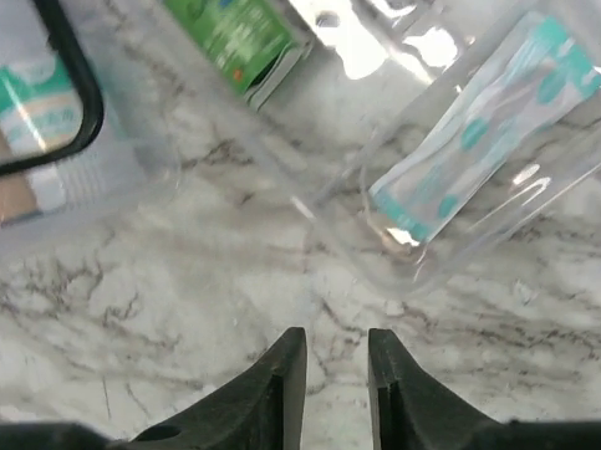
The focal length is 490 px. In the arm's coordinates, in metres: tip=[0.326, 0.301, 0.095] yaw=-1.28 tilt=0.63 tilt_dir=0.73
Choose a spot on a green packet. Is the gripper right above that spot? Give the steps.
Green packet: pixel (228, 13)
Where the gripper would land: (391, 263)
Error right in the picture ≈ -0.057 m
Error up in the picture ≈ 0.099 m
Picture right, in the arm's axes = (cos(yaw), sin(yaw)) = (cos(-1.28), sin(-1.28)) = (0.287, -0.958)
Picture up, in the arm's axes = (-sin(yaw), cos(yaw)) = (0.958, 0.287)
Move = error right × picture right + error up × picture up = -0.057 × (0.287, -0.958) + 0.099 × (0.958, 0.287) = (0.078, 0.083) m
Goal = tip + move = (0.326, 0.301) + (0.078, 0.083) = (0.404, 0.384) m
Distance to move = √(0.078² + 0.083²) = 0.114 m
Lined up (within 0.02 m)? 0.114 ≥ 0.02, so no
